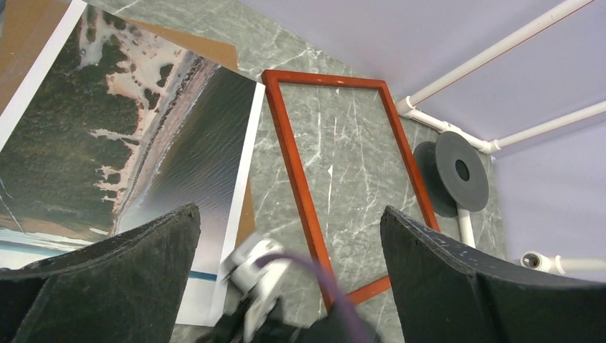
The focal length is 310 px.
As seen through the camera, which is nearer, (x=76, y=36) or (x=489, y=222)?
(x=76, y=36)

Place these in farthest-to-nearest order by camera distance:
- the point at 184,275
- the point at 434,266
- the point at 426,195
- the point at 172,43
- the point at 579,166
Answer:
1. the point at 579,166
2. the point at 426,195
3. the point at 172,43
4. the point at 184,275
5. the point at 434,266

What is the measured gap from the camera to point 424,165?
0.74 metres

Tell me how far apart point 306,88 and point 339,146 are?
0.13 metres

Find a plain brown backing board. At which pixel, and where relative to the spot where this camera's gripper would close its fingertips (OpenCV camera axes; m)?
[25,32], offset (-0.344, -0.196, 0.237)

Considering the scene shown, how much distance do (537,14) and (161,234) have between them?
0.72m

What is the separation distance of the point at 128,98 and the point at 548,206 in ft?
3.33

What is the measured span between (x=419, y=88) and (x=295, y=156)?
0.41 meters

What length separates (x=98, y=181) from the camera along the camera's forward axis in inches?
14.81

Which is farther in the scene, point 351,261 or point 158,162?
point 351,261

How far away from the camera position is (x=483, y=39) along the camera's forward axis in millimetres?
620

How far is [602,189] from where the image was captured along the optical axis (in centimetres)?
74.5

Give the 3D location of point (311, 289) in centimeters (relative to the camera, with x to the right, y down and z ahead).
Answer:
(1.4, 18.3, 48.5)

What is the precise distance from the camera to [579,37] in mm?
581

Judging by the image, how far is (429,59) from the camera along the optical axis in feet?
2.25

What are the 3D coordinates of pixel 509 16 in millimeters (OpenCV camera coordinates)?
(387, -293, 569)

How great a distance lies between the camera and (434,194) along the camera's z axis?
724mm

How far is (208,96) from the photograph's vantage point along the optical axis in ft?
1.62
